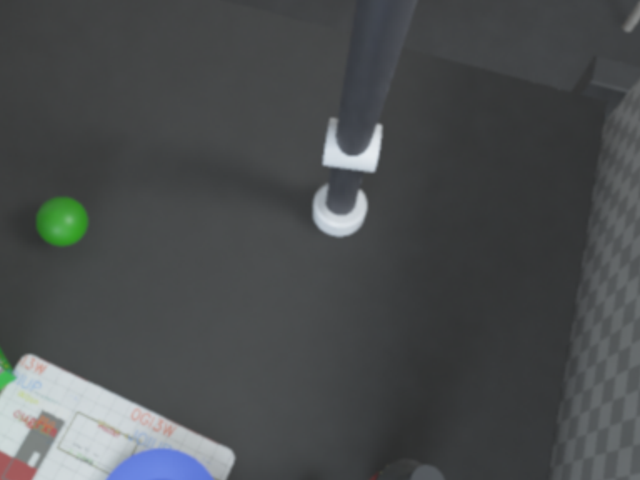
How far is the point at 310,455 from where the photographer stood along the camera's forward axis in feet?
2.68

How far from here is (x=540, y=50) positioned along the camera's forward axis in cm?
204.2

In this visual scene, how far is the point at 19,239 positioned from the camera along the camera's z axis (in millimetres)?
906

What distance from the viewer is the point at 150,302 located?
0.88 m

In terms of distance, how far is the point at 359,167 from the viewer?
78.1 cm

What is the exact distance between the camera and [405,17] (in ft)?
1.54

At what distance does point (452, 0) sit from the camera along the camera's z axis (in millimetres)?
2106

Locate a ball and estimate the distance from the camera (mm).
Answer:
[62,220], 854 mm

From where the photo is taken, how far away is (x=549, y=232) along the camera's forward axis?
0.96 meters
